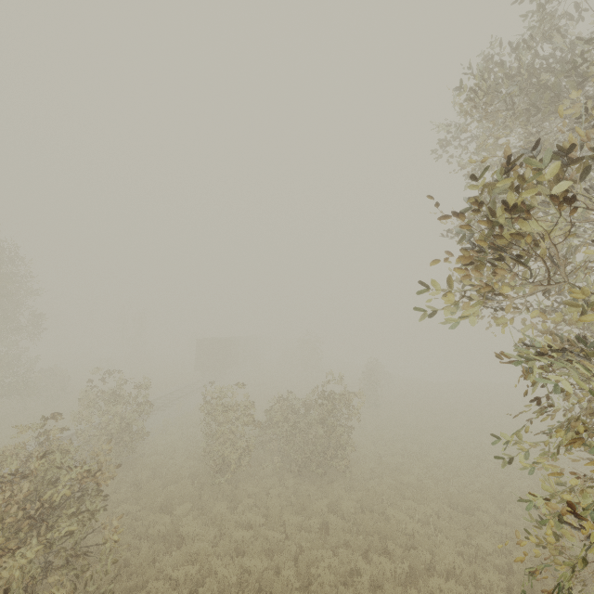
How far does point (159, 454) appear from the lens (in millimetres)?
15641

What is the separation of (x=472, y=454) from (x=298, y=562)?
1308 cm

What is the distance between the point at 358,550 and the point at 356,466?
17.4 ft

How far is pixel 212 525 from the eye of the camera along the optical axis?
9.79 m

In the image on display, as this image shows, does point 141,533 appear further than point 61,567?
Yes

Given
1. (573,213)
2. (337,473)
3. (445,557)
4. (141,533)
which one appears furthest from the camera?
(337,473)

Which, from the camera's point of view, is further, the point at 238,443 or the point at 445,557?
the point at 238,443

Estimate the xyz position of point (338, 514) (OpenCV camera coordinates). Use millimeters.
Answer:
(1529, 8055, 10992)

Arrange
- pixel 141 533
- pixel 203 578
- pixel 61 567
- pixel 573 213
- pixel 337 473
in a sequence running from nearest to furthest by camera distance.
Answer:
pixel 573 213 < pixel 61 567 < pixel 203 578 < pixel 141 533 < pixel 337 473

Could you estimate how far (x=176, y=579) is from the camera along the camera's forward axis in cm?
761

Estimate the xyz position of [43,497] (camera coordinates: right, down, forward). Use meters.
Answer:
(-5.30, 4.19, 6.20)

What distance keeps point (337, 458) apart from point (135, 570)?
28.2 feet

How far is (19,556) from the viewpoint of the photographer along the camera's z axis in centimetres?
536

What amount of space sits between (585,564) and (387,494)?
439 inches

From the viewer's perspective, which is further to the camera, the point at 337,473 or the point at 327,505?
the point at 337,473

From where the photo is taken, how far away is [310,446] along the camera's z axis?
13.8 meters

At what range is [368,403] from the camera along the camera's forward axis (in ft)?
86.6

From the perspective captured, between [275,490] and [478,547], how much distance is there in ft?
23.1

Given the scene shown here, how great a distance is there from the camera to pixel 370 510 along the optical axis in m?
11.3

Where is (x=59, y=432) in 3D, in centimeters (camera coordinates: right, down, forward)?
(-686, 391, 859)

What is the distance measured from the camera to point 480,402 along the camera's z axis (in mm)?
30203

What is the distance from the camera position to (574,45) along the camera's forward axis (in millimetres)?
4711

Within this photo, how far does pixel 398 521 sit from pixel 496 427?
50.1 feet
